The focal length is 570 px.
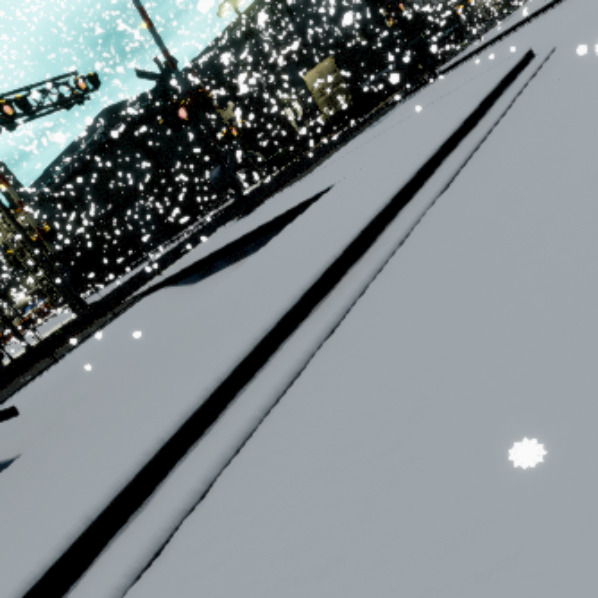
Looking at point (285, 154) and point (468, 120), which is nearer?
point (468, 120)

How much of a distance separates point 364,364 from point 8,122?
82.1ft

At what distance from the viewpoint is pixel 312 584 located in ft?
6.42

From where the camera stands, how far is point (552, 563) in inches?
59.5

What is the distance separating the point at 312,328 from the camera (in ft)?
14.5

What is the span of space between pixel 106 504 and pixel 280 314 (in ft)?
6.66

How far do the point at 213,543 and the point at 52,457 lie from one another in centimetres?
263

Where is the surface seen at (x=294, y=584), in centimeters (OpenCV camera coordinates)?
(-2, 106, 201)

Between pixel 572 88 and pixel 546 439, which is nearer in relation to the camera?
pixel 546 439

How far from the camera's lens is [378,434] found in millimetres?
2636

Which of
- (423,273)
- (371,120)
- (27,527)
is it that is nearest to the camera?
(27,527)

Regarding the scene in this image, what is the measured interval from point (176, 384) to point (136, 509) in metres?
1.40

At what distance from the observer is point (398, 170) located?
790cm

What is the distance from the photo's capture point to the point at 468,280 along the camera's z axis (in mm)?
3765

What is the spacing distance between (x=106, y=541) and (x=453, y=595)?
2.12 m

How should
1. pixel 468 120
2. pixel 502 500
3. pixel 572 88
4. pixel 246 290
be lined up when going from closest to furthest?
pixel 502 500 < pixel 246 290 < pixel 572 88 < pixel 468 120

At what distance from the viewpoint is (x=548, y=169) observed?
4.99 m

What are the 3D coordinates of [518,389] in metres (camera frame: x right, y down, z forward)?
(0.91, 0.38, 2.35)

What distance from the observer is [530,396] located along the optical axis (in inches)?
89.2

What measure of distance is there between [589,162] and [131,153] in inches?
1848

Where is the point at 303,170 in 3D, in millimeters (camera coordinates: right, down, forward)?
(181, -5196, 24754)

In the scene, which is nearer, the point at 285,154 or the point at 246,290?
the point at 246,290

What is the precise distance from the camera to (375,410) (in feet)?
9.36
